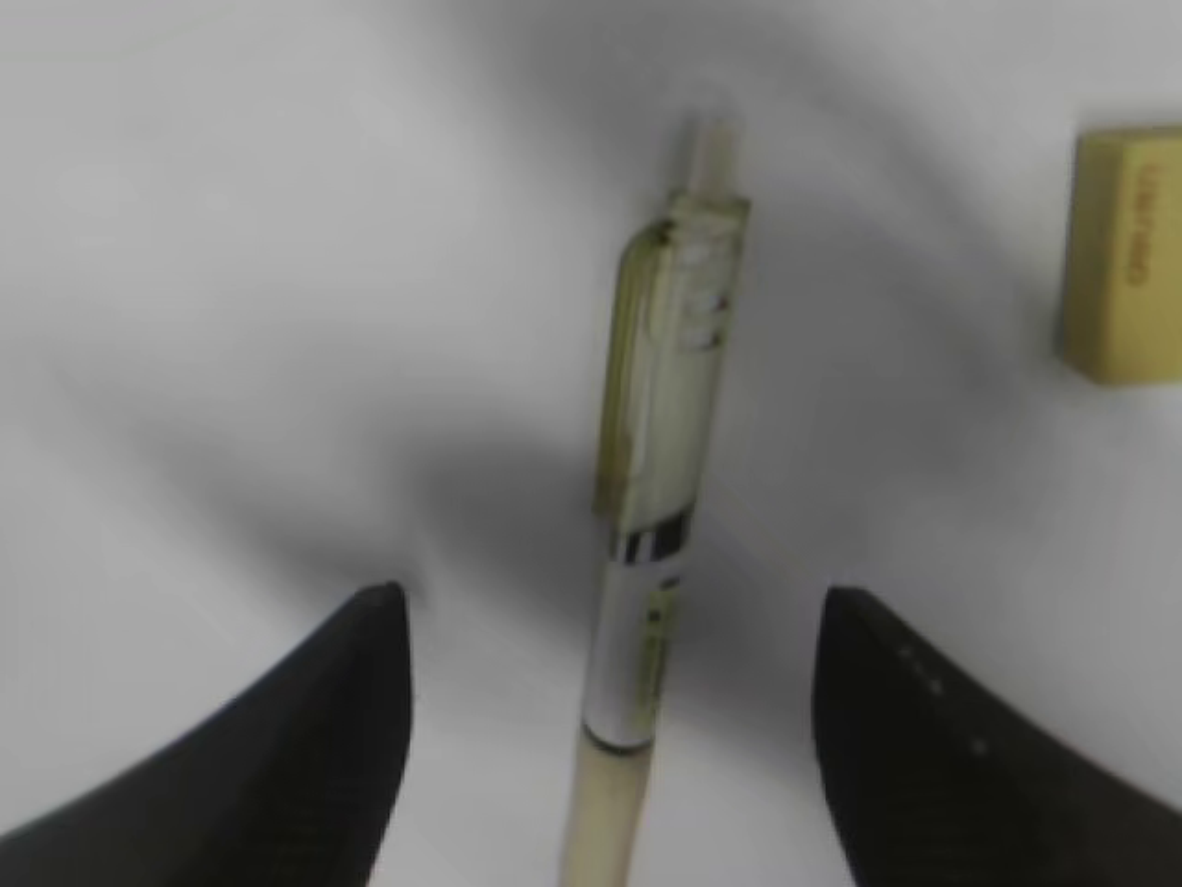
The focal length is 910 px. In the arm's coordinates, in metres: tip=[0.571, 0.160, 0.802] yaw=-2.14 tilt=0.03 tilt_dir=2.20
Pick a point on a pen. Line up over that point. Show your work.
Pen: pixel (678, 267)
Where the gripper would land: (608, 567)
Gap right in the picture ≈ 0.008 m
Gap up in the picture ≈ 0.047 m
Picture right, in the arm's axes = (cos(yaw), sin(yaw)) = (cos(-2.14), sin(-2.14)) = (-0.539, -0.842)
Picture up, in the arm's axes = (-sin(yaw), cos(yaw)) = (0.842, -0.539)
Move = gap right × picture right + gap up × picture up = 0.008 × (-0.539, -0.842) + 0.047 × (0.842, -0.539) = (0.035, -0.032) m
Target = tip + move = (0.571, 0.160) + (0.035, -0.032) = (0.606, 0.128) m
Length of the move = √(0.035² + (-0.032)²) = 0.047 m
Lined up before the move (within 0.02 m)? 0.047 ≥ 0.02, so no
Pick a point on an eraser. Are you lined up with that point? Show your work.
Eraser: pixel (1121, 291)
Where the gripper would land: (608, 567)
Gap right in the picture ≈ 0.067 m
Gap up in the picture ≈ 0.044 m
Picture right, in the arm's axes = (cos(yaw), sin(yaw)) = (cos(-2.14), sin(-2.14)) = (-0.539, -0.842)
Picture up, in the arm's axes = (-sin(yaw), cos(yaw)) = (0.842, -0.539)
Move = gap right × picture right + gap up × picture up = 0.067 × (-0.539, -0.842) + 0.044 × (0.842, -0.539) = (0.001, -0.080) m
Target = tip + move = (0.571, 0.160) + (0.001, -0.080) = (0.572, 0.080) m
Length of the move = √(0.001² + (-0.080)²) = 0.080 m
Lined up (within 0.02 m)? 0.080 ≥ 0.02, so no
